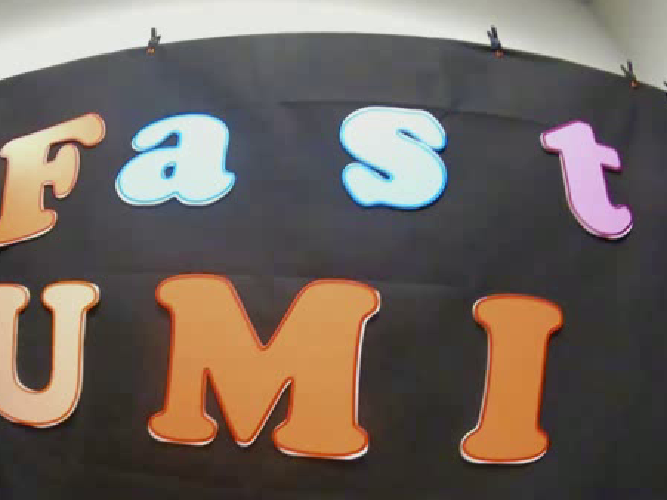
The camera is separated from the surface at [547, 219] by 84.4 centimetres.
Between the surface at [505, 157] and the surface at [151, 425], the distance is 85.9 centimetres.
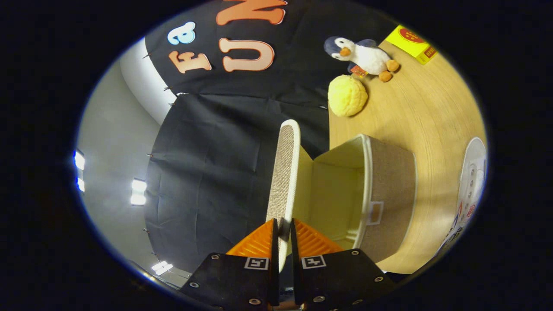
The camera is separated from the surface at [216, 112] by 95.9 centimetres.
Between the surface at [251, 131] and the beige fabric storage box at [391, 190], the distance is 93.9 centimetres.
